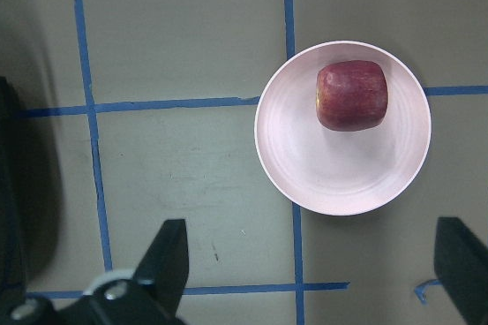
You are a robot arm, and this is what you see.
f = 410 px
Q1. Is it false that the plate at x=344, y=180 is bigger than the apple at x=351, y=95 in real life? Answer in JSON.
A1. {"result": "no"}

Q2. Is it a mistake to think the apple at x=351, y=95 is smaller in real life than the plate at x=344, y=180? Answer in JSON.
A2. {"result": "no"}

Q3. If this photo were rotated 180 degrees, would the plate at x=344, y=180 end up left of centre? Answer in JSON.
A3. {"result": "yes"}

